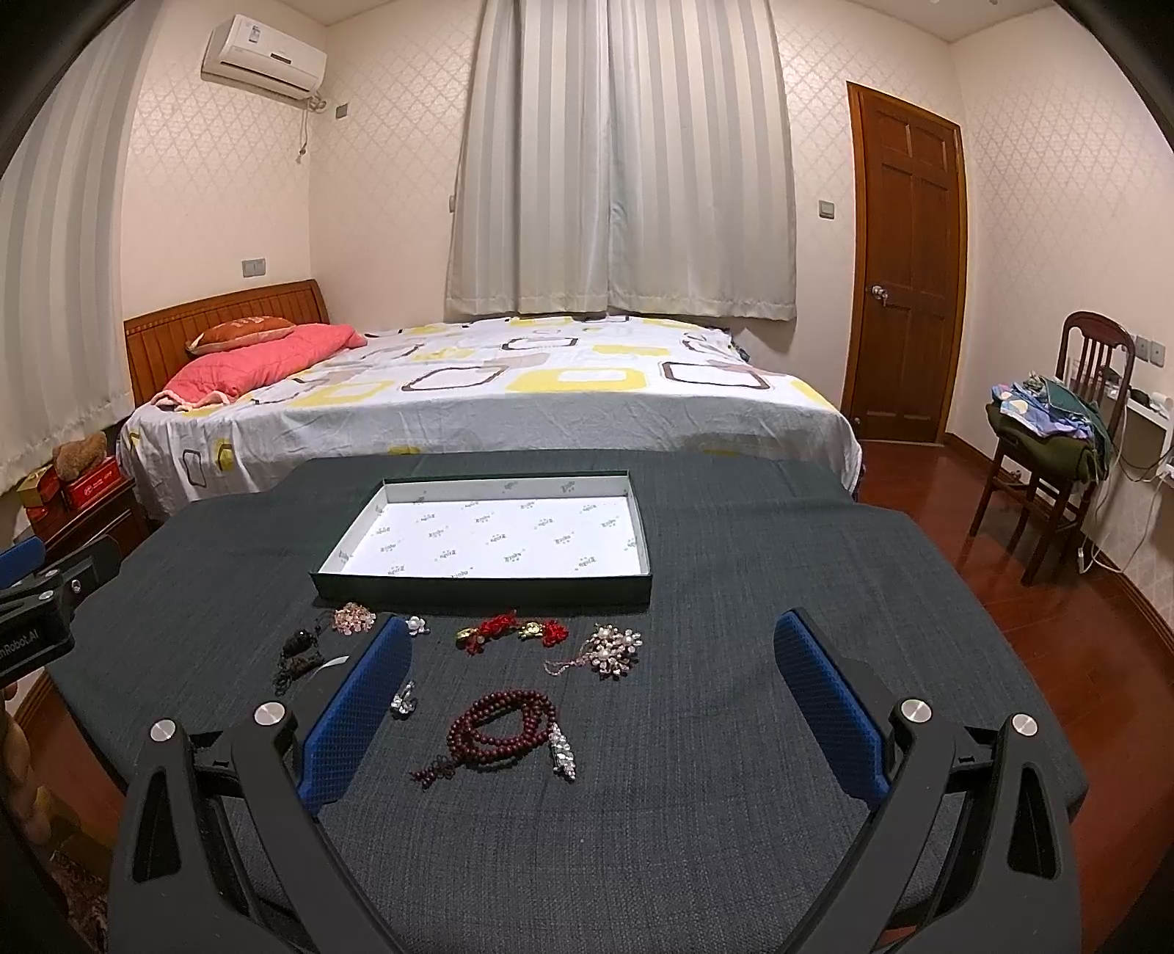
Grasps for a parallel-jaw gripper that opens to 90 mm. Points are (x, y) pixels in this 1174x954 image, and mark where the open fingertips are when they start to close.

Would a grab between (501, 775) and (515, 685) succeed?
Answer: Yes

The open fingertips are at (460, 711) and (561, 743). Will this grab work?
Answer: No

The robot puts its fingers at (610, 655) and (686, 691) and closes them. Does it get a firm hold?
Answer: No

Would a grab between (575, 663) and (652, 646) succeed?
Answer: Yes

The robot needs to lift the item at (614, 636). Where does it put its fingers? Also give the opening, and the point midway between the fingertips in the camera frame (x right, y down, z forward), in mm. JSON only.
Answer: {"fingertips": [[571, 640], [657, 666]], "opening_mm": 73, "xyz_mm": [15, 124, 333]}

